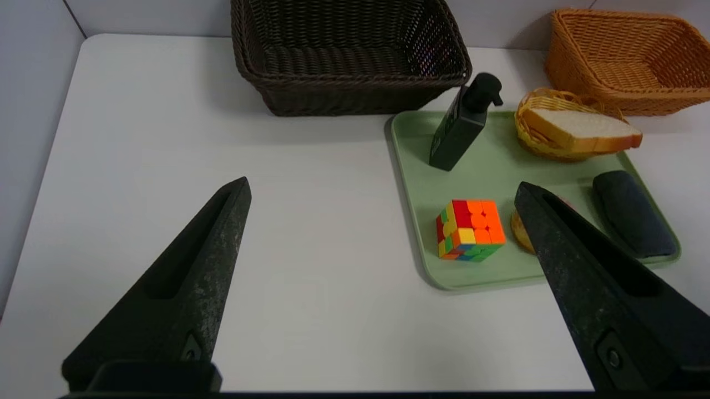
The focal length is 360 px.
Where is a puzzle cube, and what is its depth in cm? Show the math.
Pixel: (469, 228)
Endpoints: (437, 230), (502, 230)
Size in pixels = 502 - 437 = 65 px
Actual size ≈ 7.4 cm
Depth = focal length * actual size / size in pixels = 360 * 7.4 / 65 = 41.0 cm
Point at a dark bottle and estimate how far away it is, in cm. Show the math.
Pixel: (462, 125)
Endpoints: (429, 163), (495, 78)
Size in pixels = sqrt((495 - 429)^2 + (163 - 78)^2) = 108 px
Actual size ≈ 13.8 cm
Depth = focal length * actual size / size in pixels = 360 * 13.8 / 108 = 46.0 cm
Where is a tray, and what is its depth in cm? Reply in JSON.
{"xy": [496, 164], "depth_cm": 52.0}
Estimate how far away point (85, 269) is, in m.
0.368
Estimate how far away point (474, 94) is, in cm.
39.9
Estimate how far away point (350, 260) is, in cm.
41.7
